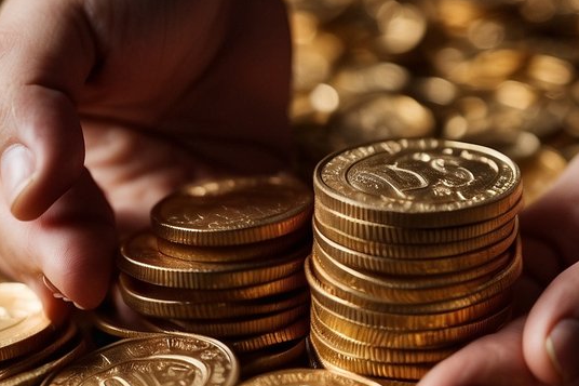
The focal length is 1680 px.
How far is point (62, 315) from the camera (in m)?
0.368
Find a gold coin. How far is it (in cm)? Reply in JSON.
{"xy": [419, 181], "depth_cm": 35.2}
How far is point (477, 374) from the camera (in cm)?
32.4
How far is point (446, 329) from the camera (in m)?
0.340
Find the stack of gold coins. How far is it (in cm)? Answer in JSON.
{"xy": [412, 254], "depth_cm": 33.6}
